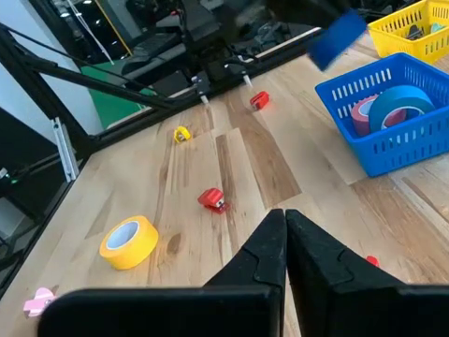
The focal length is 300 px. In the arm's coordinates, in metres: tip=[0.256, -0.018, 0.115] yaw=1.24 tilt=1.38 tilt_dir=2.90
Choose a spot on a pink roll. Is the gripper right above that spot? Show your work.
Pink roll: pixel (362, 111)
Going straight down, the gripper lands: below the picture
Error right in the picture ≈ 0.076 m
Error up in the picture ≈ 0.240 m
Picture right, in the arm's axes = (cos(yaw), sin(yaw)) = (cos(1.24), sin(1.24)) = (0.325, 0.946)
Picture up, in the arm's axes = (-sin(yaw), cos(yaw)) = (-0.946, 0.325)
Move = error right × picture right + error up × picture up = 0.076 × (0.325, 0.946) + 0.240 × (-0.946, 0.325) = (-0.202, 0.150) m
Target = tip + move = (0.256, -0.018) + (-0.202, 0.150) = (0.054, 0.132) m
Distance to move = √((-0.202)² + 0.150²) = 0.252 m
Lined up (within 0.02 m)? 0.252 ≥ 0.02, so no
